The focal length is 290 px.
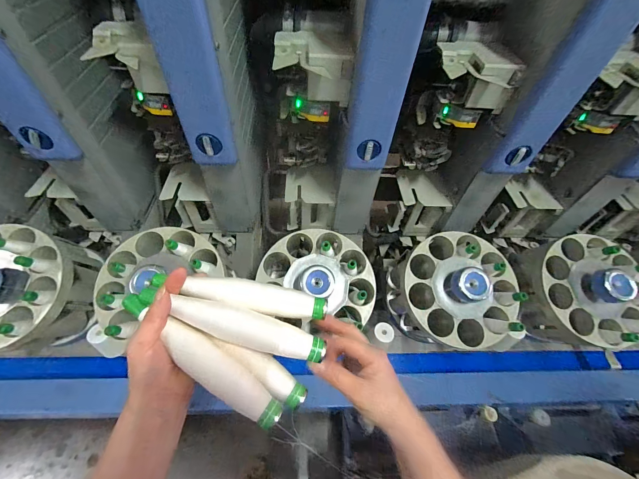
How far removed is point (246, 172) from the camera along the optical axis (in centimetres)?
66.0

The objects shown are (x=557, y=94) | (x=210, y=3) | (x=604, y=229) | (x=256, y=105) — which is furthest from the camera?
(x=604, y=229)

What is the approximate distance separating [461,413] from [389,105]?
3.470 ft

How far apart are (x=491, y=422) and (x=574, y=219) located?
0.719 metres

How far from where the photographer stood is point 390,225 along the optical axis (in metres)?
0.861

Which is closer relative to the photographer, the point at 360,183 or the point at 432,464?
the point at 432,464

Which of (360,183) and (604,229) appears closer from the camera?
(360,183)

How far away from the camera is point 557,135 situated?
0.656 metres

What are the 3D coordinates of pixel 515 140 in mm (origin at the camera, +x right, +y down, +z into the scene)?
(370, -187, 538)

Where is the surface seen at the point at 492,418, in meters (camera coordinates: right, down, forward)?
(0.583, 0.607, 0.965)

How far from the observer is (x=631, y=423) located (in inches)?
40.58

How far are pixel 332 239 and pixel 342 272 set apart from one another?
77 mm

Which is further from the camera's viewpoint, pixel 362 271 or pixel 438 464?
pixel 362 271

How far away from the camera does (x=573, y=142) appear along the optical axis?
649 mm

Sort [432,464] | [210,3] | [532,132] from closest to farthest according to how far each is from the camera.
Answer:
[432,464] < [210,3] < [532,132]

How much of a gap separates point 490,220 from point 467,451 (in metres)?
0.810

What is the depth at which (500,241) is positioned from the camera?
34.48 inches

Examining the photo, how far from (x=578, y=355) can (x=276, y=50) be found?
139.1cm

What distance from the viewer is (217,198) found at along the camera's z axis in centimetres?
68.9

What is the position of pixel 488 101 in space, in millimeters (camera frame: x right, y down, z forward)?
(317, -259, 534)

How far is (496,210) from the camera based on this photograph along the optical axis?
2.724 feet

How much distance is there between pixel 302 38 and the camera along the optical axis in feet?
1.662

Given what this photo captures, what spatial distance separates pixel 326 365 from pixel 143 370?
0.180 metres
